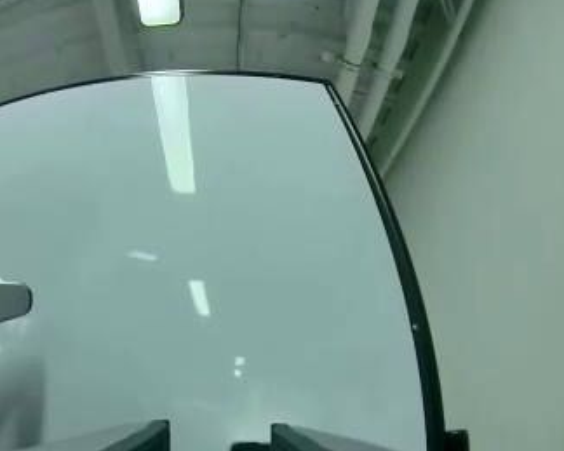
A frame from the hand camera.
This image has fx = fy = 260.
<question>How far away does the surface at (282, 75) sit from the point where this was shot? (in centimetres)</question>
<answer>About 52.3 cm.</answer>
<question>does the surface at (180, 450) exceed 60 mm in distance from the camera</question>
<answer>Yes.</answer>
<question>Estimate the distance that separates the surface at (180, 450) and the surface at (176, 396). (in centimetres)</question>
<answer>About 3.9 cm.</answer>
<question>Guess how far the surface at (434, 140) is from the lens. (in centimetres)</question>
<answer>About 141.7 cm.</answer>
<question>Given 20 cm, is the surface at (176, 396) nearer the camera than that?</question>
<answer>Yes.</answer>
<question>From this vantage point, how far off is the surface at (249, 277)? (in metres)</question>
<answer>About 0.228 m.</answer>
